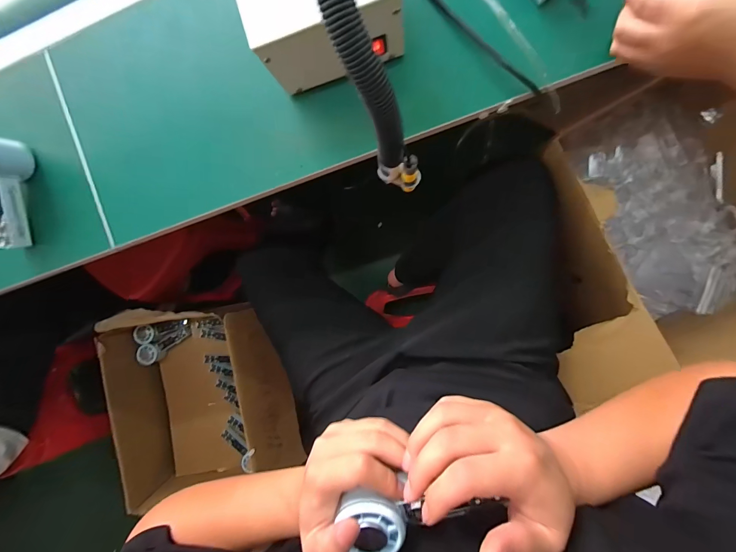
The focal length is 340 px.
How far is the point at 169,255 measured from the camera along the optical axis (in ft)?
2.692

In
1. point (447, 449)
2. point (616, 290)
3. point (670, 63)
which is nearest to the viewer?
point (447, 449)

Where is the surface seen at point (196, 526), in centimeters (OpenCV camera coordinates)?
(-18.4, 26.9, 36.2)

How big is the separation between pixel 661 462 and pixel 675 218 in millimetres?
719

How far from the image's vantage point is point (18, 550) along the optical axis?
105.9 cm

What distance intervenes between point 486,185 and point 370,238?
64.5 cm

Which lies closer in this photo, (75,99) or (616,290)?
(75,99)

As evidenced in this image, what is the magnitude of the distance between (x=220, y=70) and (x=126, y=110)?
17.2 centimetres

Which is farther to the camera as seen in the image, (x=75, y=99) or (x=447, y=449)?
(x=75, y=99)

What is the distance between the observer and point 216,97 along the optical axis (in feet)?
2.060

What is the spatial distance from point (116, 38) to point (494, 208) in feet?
2.044

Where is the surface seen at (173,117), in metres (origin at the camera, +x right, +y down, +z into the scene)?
(-0.349, -0.285, 0.604)

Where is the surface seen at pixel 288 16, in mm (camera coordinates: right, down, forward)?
(-85, -279, 362)

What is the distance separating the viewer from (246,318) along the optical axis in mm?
908

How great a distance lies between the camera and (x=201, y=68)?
578mm

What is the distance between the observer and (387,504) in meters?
0.271

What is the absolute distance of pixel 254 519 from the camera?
358 millimetres

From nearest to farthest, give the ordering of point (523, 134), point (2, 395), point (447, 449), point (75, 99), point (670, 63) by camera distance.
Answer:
1. point (447, 449)
2. point (670, 63)
3. point (75, 99)
4. point (523, 134)
5. point (2, 395)

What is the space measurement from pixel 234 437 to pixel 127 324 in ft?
1.473

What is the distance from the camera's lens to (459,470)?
228mm

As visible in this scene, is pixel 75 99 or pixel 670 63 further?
pixel 75 99

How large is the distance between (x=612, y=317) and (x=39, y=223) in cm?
95.6

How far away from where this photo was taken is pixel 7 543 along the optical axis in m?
1.034
